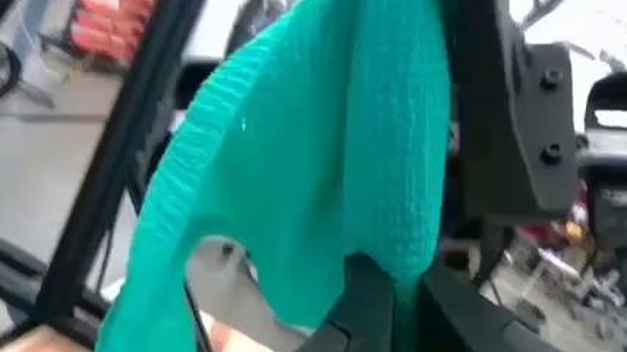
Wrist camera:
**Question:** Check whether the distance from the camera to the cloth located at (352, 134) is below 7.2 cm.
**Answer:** No.

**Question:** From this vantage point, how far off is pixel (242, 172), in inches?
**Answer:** 5.0 in.

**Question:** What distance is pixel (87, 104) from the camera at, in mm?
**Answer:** 3750 mm.

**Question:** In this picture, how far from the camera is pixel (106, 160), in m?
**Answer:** 0.517 m.

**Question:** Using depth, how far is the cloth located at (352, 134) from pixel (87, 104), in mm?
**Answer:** 4064 mm.

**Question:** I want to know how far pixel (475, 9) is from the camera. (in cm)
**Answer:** 11.7 cm.

